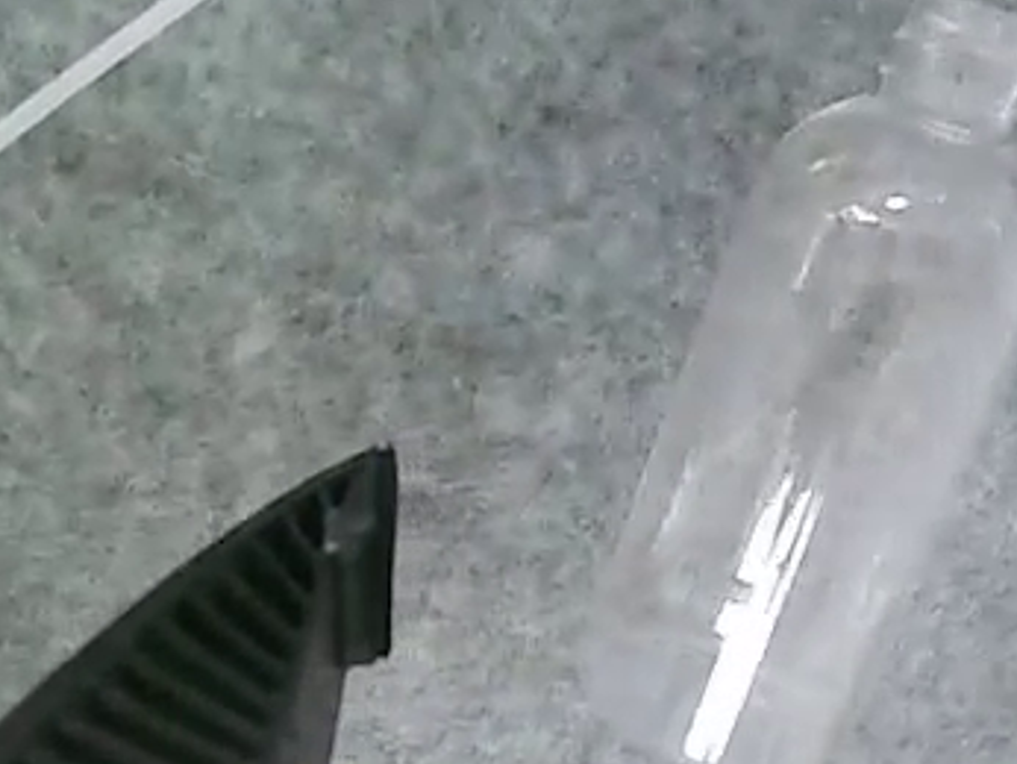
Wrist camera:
(1) The bottle at (889, 254), length end to end? Roughly is fine.
Solution: roughly 14 centimetres
(2) From this vantage point, how far off is the bottle at (889, 254)? Roughly is fine.
Solution: roughly 21 centimetres
